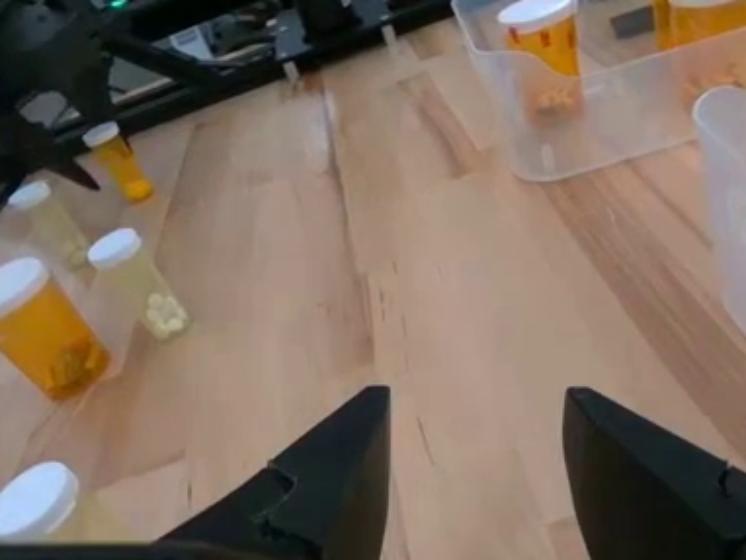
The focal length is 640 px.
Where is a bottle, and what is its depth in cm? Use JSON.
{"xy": [120, 256], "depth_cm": 32.0}
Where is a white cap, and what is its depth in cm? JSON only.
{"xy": [32, 504], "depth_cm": 19.4}
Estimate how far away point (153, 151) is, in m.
0.615
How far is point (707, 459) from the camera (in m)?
0.077
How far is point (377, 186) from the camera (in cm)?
42.2
